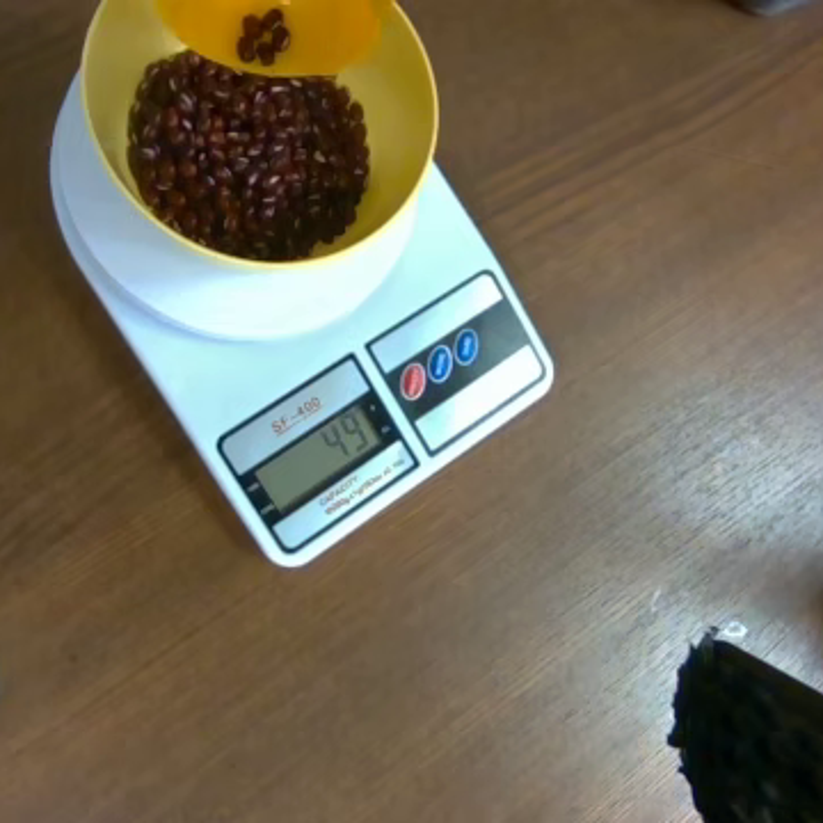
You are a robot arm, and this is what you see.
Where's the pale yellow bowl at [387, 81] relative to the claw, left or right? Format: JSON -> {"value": "right"}
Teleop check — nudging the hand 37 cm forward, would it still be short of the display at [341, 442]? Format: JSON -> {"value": false}
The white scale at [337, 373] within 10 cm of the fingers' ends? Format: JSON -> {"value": false}
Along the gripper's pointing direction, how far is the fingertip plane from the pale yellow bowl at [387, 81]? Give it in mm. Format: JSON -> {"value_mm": 236}
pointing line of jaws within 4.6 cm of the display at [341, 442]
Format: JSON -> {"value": false}
